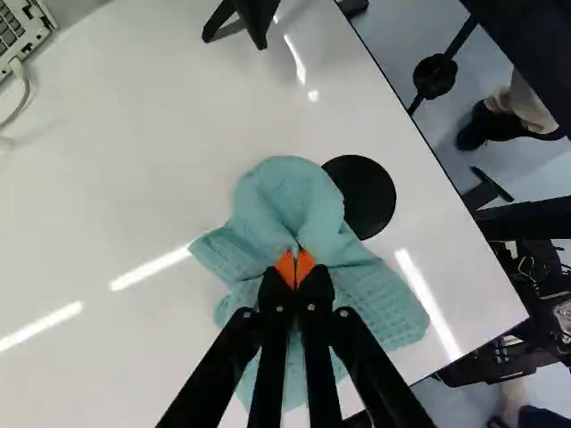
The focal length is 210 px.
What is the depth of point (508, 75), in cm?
99.5
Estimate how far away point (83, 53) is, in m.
0.25
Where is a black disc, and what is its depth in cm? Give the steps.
Location: (364, 199)
Edges: (349, 155), (381, 230)
Size in the image = √((381 - 349)² + (230 - 155)²) = 82 px
Physical size ≈ 8.5 cm
Distance from the camera = focal length × physical size / size in the image = 210 × 8.5 / 82 = 21.8 cm
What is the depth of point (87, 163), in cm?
23.8
